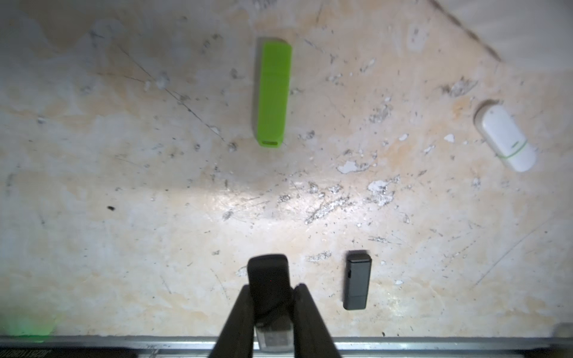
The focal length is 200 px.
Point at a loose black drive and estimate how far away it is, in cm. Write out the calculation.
Pixel: (356, 280)
Opposite edges: (354, 310), (359, 250)
Size in the image = sqrt((359 - 354)**2 + (310 - 250)**2) = 60 px
True size ~ 5.5 cm
Depth = focal length * true size / size in the image = 200 * 5.5 / 60 = 18.3 cm
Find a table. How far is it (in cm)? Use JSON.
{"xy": [124, 217], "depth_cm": 15.6}
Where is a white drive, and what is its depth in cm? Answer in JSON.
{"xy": [506, 137], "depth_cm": 14.0}
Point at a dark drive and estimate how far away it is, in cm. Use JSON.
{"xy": [267, 272], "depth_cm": 8.6}
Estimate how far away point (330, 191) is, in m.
0.155
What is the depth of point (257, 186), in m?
0.152
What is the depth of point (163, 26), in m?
0.120
